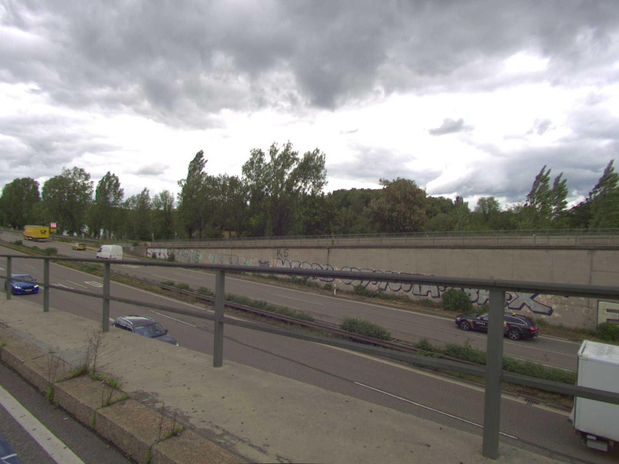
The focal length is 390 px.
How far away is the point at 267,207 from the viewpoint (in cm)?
5980

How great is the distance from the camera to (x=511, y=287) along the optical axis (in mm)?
30681

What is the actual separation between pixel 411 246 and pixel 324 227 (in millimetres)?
19928

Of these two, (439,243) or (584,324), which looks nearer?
(584,324)

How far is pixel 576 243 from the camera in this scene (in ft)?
92.7

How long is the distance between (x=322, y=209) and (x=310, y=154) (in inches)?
598

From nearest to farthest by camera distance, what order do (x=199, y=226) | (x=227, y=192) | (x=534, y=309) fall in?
(x=534, y=309)
(x=227, y=192)
(x=199, y=226)

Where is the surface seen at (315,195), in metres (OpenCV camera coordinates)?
(0.75, -5.14, 56.12)

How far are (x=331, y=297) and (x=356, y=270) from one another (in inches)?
150

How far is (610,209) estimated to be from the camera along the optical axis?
3573 centimetres

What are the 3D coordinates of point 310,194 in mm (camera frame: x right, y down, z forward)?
(39, -5350, 56389)

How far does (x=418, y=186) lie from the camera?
46.7 m

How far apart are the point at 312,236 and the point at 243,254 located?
10.5 meters

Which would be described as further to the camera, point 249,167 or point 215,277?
point 249,167

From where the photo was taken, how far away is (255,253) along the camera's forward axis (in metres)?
48.3

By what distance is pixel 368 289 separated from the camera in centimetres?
3811

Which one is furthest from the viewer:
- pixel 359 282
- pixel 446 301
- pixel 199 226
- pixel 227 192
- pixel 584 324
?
pixel 199 226

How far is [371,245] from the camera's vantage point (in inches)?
1791

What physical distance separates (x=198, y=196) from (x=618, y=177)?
54653 mm

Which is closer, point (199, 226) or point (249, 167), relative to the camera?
point (249, 167)

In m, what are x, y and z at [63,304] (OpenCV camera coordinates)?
(-18.82, 5.42, 28.30)

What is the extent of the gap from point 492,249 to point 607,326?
8436 mm

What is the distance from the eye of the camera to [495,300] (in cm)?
3135
